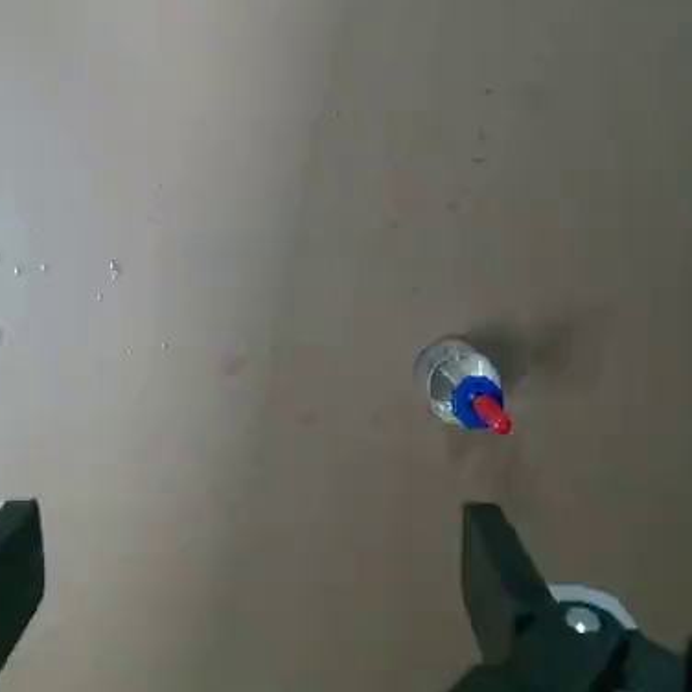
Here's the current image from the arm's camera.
Q1. Would the gripper still be short of the red dropper at [488, 409] after advancing 20 in in the direction it points?
A: No
B: Yes
A1. A

Q2. What lateral offset separates the red dropper at [488, 409] from the gripper's fingertips?
A: left 5.4 in
B: right 5.4 in
A2. B

